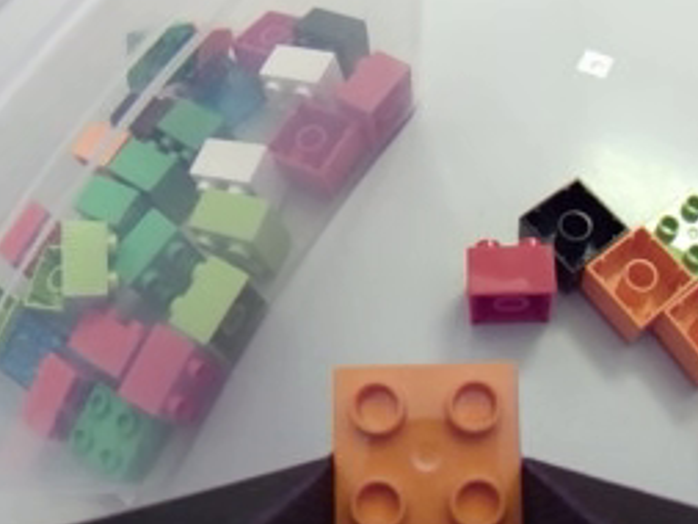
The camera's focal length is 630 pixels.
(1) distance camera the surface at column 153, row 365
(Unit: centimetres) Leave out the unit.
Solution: 19.6
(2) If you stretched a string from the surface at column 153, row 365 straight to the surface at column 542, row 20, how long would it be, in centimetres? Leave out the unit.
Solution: 25.9
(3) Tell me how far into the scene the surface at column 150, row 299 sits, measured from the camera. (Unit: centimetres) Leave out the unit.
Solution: 17.8
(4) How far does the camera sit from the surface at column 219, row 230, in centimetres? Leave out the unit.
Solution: 19.6
